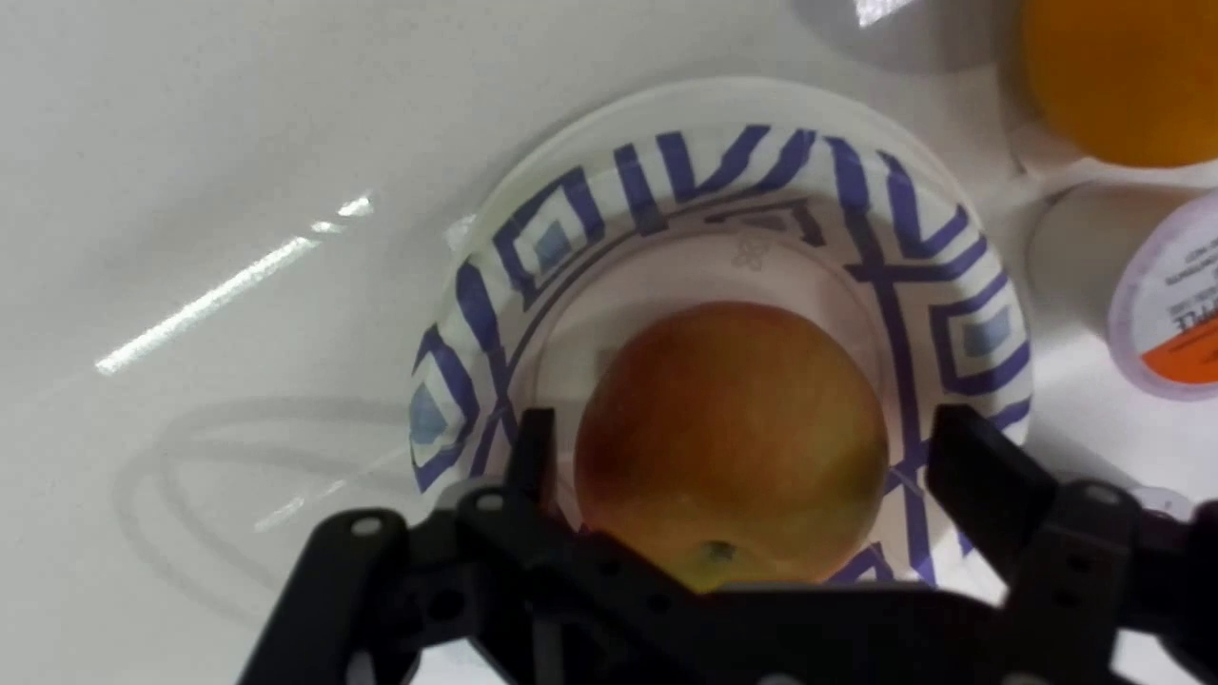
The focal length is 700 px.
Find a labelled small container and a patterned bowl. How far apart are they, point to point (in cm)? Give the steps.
Labelled small container: pixel (1170, 295), depth ≈ 14.8 cm
Patterned bowl: pixel (571, 224), depth ≈ 14.4 cm
Offset across the image ≈ 12.8 cm
Depth offset = 14.8 - 14.4 = 0.4 cm
Total distance = √(offset across the image² + depth offset²) = √(12.8² + 0.4²) = 12.8 cm
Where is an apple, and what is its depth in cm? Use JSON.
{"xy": [728, 420], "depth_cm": 14.7}
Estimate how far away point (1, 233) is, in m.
0.177
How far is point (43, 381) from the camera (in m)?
0.194
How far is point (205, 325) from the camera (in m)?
0.189
